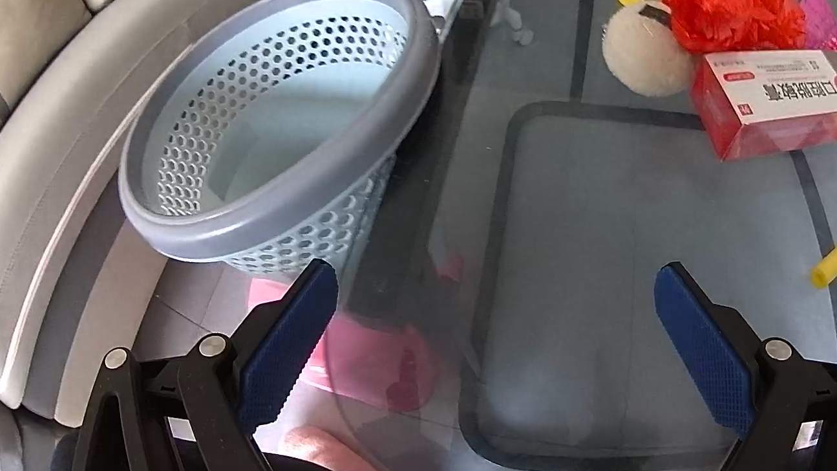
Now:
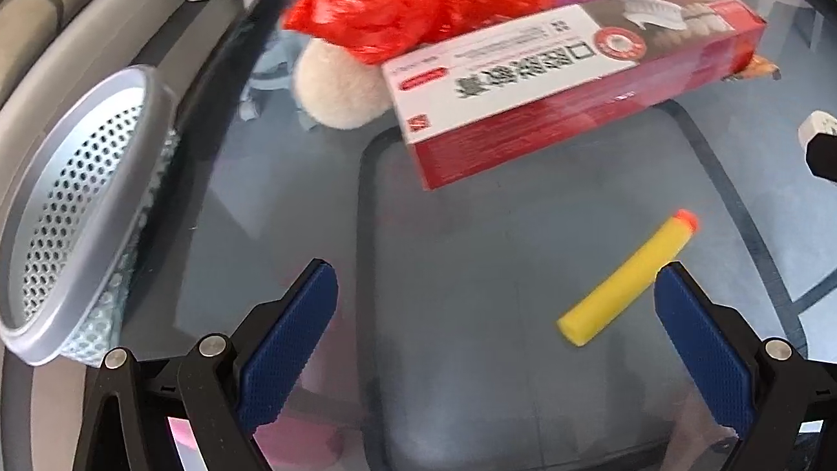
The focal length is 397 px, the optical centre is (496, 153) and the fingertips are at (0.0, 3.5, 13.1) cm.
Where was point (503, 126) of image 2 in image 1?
[788, 128]
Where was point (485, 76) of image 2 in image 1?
[779, 88]
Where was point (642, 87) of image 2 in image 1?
out of view
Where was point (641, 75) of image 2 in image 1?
out of view
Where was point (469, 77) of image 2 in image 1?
[770, 85]
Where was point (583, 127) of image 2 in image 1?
[814, 142]
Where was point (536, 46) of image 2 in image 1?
[804, 76]
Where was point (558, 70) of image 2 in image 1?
[819, 98]
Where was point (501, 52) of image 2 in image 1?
[784, 73]
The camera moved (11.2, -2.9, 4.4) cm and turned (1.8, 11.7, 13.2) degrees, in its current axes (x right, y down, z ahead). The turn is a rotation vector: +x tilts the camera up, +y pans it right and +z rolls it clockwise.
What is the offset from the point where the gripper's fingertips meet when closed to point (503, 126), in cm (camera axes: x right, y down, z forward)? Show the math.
Same point in image 1: (788, 128)
Lens distortion: too large to triangulate
Depth by eye ~ 16.0 cm
Right of the camera = (x - centre x) * depth / focal length = (503 - 496) * 16.0 / 397 = 0.3 cm
Down from the camera = (y - centre y) * depth / focal length = (126 - 153) * 16.0 / 397 = -1.1 cm
Offset = (right, down, depth) - fingertips = (0.3, -1.1, 16.0) - (0.0, 3.5, 13.1) = (0.3, -4.6, 2.9) cm
Between the fingers? no
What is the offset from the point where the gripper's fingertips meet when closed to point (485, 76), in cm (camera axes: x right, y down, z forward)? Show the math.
Same point in image 1: (779, 88)
Lens distortion: too large to triangulate
Depth by eye ~ 16.3 cm
Right of the camera = (x - centre x) * depth / focal length = (485 - 496) * 16.3 / 397 = -0.5 cm
Down from the camera = (y - centre y) * depth / focal length = (76 - 153) * 16.3 / 397 = -3.2 cm
Offset = (right, down, depth) - fingertips = (-0.5, -3.2, 16.3) - (0.0, 3.5, 13.1) = (-0.5, -6.7, 3.2) cm
Between the fingers? no
